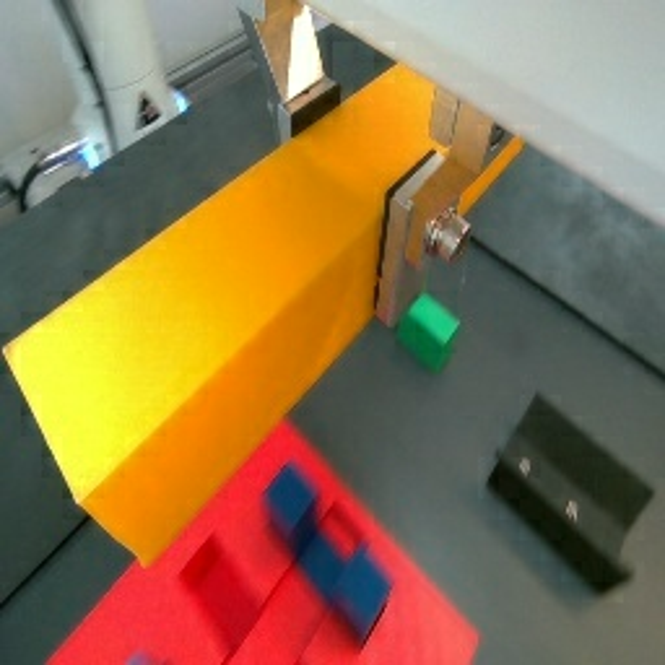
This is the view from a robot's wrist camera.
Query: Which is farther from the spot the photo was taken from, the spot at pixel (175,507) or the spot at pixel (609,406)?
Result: The spot at pixel (609,406).
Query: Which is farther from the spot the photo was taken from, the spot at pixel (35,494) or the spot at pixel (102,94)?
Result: The spot at pixel (102,94).
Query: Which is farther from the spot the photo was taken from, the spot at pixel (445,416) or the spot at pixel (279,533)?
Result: The spot at pixel (445,416).
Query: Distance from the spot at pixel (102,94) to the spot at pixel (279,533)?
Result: About 17.4 inches.
